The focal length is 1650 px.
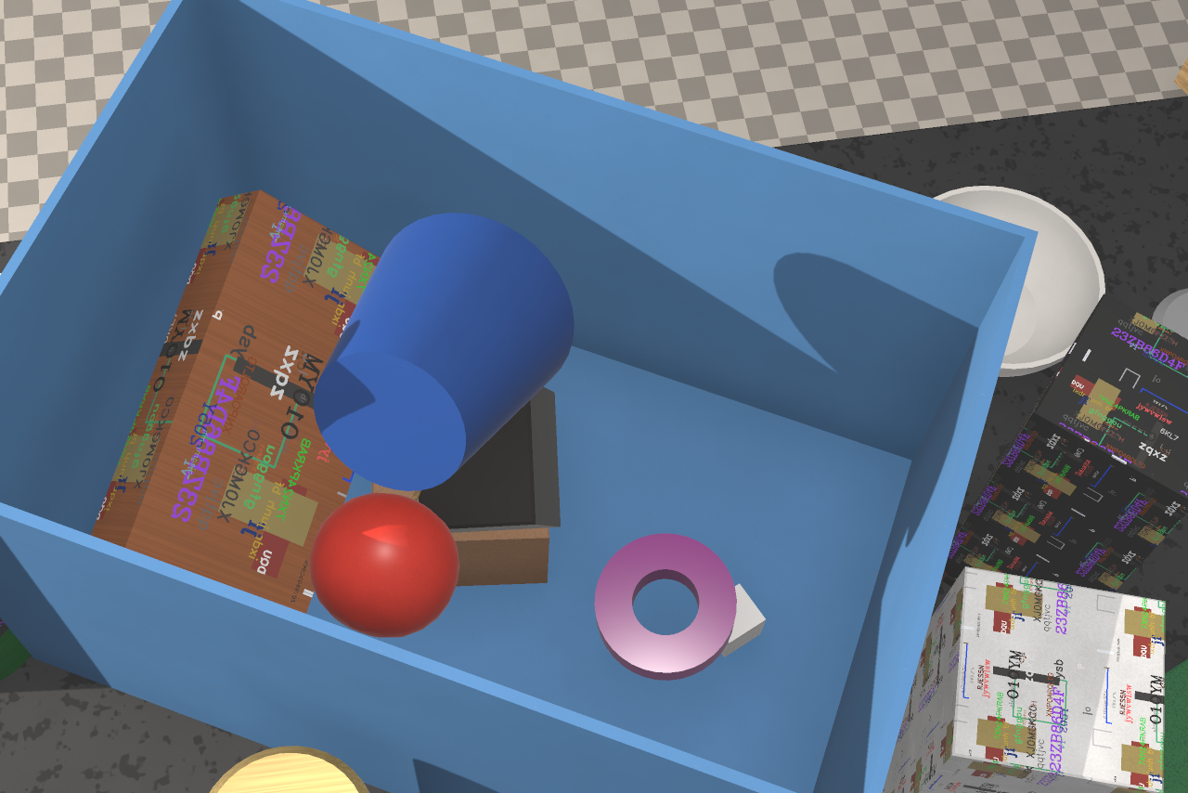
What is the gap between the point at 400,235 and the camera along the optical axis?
0.680 m

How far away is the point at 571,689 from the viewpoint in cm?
80.4

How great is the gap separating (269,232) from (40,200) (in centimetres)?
116.5

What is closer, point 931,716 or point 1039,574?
point 931,716

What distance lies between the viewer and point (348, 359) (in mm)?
614

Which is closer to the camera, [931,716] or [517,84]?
[931,716]

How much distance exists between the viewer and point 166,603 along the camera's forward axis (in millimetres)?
625

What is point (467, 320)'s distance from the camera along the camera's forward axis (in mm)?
629

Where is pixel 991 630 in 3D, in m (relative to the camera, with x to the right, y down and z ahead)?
(0.151, 0.089, 0.625)

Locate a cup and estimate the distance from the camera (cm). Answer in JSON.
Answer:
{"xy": [442, 350], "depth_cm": 61.5}

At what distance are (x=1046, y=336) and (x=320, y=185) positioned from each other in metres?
0.397

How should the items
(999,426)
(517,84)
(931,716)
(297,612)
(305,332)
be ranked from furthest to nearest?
(999,426)
(305,332)
(517,84)
(931,716)
(297,612)

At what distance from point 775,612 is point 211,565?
279 mm

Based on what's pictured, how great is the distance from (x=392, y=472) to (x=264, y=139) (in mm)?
254

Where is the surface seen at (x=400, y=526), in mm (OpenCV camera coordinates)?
(-79, 53, 673)

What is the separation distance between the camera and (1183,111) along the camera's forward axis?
98.4cm

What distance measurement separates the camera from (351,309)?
78.3cm

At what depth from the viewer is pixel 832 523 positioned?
0.850 metres
